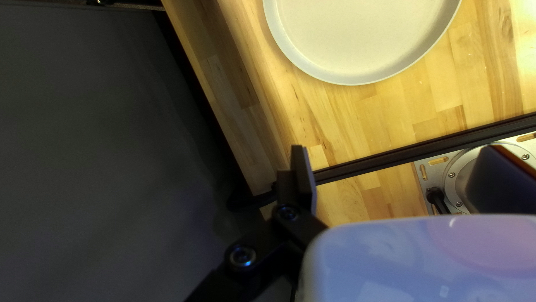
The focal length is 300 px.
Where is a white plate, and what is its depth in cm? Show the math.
Position in the image: (352, 41)
Edge pixels: (276, 42), (435, 42)
Span in the image = 435 - 276 = 159 px
Physical span: about 21.4 cm
Depth = focal length * physical span / span in the image = 300 * 21.4 / 159 = 40.4 cm
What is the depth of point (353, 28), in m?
0.411
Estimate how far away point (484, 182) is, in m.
0.138
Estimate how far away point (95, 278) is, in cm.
34.7
